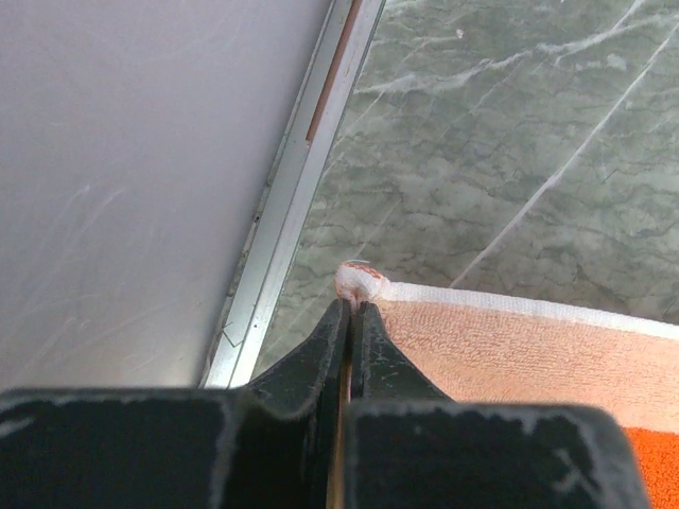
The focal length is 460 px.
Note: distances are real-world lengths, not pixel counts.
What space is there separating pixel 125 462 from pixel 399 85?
7.57 inches

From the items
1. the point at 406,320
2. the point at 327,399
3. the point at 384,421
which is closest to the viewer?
the point at 384,421

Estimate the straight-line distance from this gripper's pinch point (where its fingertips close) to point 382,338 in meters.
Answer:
0.04

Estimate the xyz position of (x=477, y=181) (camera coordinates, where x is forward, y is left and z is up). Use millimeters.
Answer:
(196, -61, 32)

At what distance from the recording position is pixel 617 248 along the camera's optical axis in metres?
0.19

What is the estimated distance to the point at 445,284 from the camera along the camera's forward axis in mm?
201

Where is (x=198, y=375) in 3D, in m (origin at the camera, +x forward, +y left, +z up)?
(0.274, 0.081, -0.071)

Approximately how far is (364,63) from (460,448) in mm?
194

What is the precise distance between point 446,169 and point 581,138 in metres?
0.06

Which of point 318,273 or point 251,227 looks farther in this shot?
point 251,227

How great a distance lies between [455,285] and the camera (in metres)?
0.20

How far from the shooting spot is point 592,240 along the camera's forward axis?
0.629ft

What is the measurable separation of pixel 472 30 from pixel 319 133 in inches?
3.14

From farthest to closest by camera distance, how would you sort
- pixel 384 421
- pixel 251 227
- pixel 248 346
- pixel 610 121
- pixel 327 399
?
pixel 251 227
pixel 248 346
pixel 610 121
pixel 327 399
pixel 384 421

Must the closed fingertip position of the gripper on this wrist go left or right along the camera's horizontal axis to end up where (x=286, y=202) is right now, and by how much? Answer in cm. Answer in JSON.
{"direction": "left", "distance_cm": 3.3}

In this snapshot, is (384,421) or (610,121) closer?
(384,421)

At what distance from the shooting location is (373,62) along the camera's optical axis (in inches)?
7.83

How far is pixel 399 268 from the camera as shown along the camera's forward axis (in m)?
0.20

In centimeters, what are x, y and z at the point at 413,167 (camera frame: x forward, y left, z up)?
(20.0, -3.3, 3.8)

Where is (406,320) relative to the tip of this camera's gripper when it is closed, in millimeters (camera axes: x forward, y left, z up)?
(10, -17, -5)

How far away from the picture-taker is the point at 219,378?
0.26 meters

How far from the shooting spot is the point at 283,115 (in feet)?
0.78

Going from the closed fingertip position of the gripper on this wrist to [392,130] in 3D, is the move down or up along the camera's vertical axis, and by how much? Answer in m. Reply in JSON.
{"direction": "up", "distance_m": 0.072}

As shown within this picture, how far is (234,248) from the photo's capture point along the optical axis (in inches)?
9.84

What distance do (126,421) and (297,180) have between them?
0.22m

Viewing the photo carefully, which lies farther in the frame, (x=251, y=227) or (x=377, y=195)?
(x=251, y=227)
